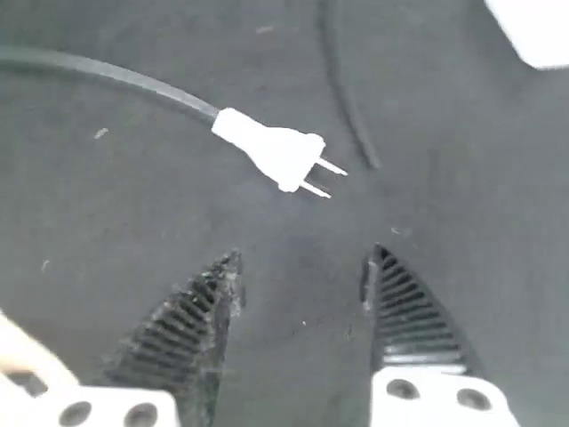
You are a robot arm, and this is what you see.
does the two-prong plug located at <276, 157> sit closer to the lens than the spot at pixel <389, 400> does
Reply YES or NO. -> NO
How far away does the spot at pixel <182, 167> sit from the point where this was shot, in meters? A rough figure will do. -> about 0.16 meters
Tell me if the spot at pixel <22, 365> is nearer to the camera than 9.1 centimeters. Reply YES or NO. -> NO
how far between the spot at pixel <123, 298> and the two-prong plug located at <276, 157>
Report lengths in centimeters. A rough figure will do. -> about 9 centimeters
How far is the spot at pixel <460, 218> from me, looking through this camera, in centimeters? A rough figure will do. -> about 20 centimeters
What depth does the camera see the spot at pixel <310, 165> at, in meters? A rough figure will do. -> about 0.17 meters
